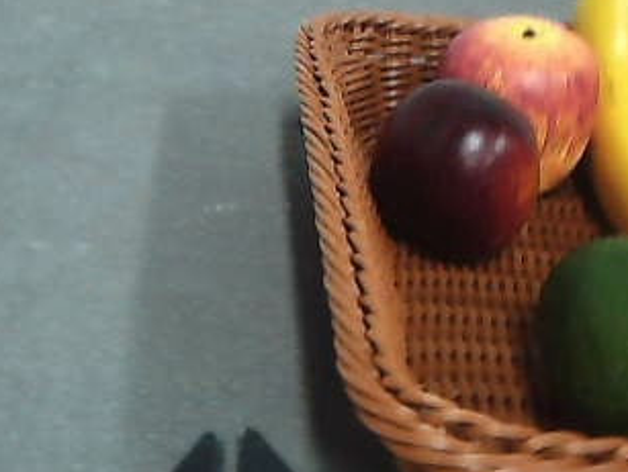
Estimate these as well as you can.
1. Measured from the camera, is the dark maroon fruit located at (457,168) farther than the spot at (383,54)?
No.
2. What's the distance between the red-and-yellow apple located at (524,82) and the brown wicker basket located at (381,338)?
17.6 cm.
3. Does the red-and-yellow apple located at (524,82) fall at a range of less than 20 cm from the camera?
No.
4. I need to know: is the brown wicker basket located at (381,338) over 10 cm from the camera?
Yes.
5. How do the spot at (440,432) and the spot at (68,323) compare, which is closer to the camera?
The spot at (440,432).
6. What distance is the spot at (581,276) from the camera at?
28.8 cm.
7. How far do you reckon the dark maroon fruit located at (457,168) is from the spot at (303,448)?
11.7 cm.
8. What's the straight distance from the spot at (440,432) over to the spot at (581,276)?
9.6 cm.
